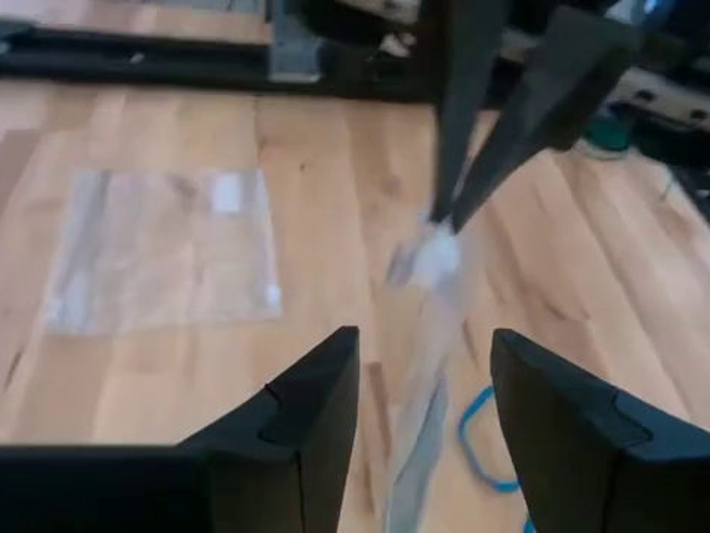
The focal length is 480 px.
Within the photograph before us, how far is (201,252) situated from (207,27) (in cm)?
34.4

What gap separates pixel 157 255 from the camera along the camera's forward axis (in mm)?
372

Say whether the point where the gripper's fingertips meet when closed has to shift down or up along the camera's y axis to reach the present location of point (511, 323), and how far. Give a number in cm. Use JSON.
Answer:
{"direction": "down", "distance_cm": 2.4}

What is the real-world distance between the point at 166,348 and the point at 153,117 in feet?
0.846

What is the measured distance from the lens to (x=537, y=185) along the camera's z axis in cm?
47.7

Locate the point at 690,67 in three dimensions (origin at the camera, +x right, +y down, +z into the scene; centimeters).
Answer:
(11.8, -7.0, 16.0)

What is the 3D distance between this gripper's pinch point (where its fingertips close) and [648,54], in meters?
0.139

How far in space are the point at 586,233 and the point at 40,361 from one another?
0.446 metres

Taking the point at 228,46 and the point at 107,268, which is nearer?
the point at 107,268

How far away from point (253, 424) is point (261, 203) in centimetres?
36.9

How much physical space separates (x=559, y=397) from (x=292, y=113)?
0.479 meters

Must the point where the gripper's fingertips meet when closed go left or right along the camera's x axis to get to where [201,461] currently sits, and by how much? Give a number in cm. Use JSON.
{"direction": "left", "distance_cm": 2.8}

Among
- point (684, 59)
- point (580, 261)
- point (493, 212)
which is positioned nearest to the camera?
point (684, 59)

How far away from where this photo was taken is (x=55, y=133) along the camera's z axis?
44.5 centimetres

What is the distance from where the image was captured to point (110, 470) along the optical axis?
0.035 meters

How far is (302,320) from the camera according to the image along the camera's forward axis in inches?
13.71

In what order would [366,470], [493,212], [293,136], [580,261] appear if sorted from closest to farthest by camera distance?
[366,470]
[580,261]
[493,212]
[293,136]

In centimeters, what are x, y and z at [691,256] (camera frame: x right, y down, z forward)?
(32.3, -0.9, 43.7)

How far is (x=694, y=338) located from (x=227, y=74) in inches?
19.86

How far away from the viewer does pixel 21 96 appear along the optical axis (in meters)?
0.472

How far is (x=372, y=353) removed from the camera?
33.7cm

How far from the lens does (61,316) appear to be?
1.086ft

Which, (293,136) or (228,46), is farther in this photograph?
(228,46)

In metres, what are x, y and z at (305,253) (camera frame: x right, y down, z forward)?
(-0.039, -0.010, 0.387)

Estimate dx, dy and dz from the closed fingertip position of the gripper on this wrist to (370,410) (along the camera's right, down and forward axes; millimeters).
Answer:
(-7, 73, 202)

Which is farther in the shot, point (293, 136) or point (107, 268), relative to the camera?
point (293, 136)

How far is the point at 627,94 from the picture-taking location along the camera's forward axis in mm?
169
